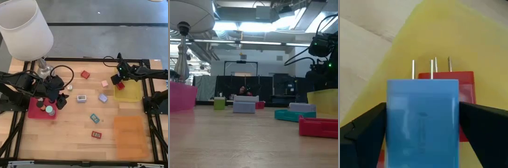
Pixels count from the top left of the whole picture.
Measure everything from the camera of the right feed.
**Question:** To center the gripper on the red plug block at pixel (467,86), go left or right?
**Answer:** From what I can see, right.

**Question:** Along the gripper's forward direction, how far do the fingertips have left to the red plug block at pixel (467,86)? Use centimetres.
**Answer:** Looks like 1.1 centimetres.

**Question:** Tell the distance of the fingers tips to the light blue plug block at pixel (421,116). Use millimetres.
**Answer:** 20 millimetres.

